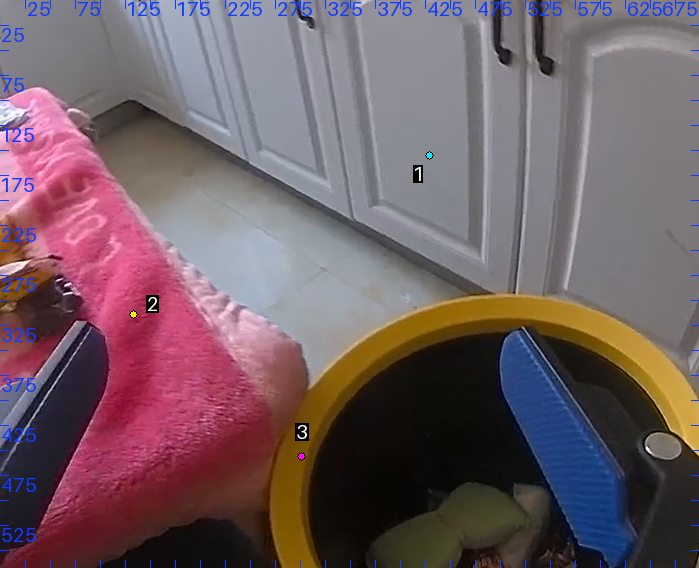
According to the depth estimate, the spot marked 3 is 32.6cm from the camera.
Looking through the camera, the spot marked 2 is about 34.4cm away.
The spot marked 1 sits 85.4cm from the camera.
